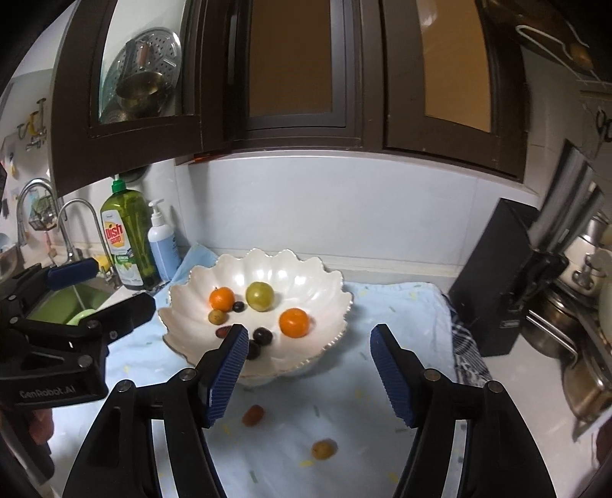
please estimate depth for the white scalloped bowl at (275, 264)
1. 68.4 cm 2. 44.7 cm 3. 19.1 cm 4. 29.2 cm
2
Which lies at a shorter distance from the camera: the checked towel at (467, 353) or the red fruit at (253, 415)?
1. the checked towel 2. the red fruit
2
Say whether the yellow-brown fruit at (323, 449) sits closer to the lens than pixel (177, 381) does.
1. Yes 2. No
2
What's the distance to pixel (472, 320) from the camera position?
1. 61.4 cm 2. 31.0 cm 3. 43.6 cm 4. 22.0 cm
2
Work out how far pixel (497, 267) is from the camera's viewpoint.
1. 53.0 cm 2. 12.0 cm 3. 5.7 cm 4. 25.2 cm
4
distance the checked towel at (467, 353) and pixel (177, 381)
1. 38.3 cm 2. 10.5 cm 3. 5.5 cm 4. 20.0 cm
1
